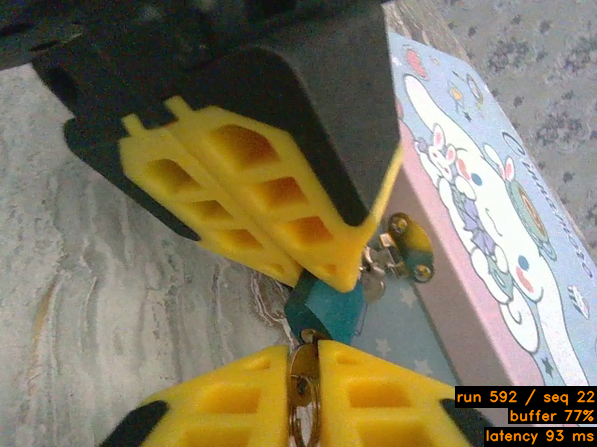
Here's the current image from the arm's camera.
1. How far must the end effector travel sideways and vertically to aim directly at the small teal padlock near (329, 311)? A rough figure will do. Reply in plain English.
6 mm right and 13 mm up to line up with the small teal padlock near (329, 311).
